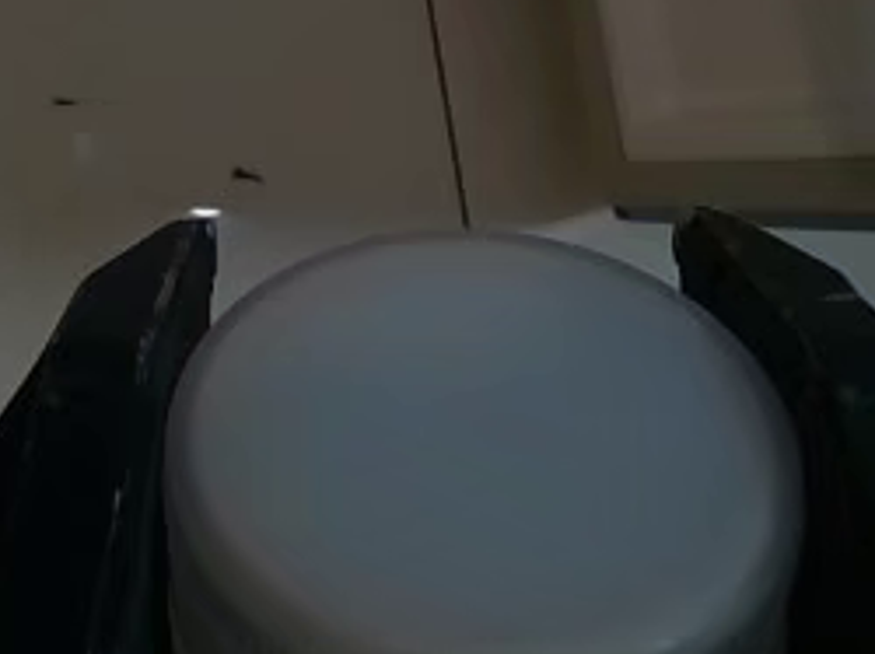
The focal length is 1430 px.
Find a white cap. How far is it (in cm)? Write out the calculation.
Location: (470, 484)
Edge pixels: (173, 552), (796, 552)
Span in pixels = 796 − 173 = 623 px
Actual span ≈ 3.2 cm
Distance from the camera = focal length × actual span ÷ span in pixels = 1430 × 3.2 ÷ 623 = 7.3 cm
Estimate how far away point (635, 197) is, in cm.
71.7
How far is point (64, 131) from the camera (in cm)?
67.5
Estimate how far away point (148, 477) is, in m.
0.076
